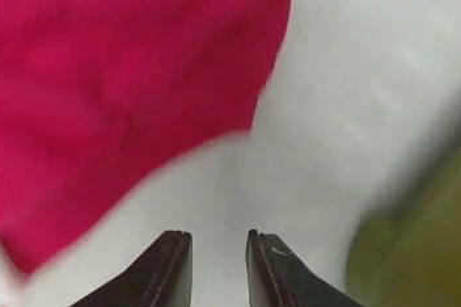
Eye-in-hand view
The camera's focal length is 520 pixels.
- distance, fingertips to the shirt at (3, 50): 8.1 cm
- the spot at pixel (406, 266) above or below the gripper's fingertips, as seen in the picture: below
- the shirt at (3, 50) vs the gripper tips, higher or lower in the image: higher
